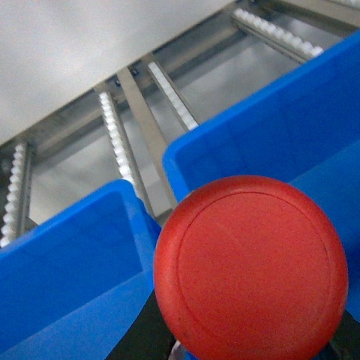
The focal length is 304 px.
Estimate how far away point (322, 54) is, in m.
0.313
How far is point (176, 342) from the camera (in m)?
0.062
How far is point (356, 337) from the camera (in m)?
0.066
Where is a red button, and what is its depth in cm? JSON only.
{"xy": [250, 265], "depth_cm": 5.8}
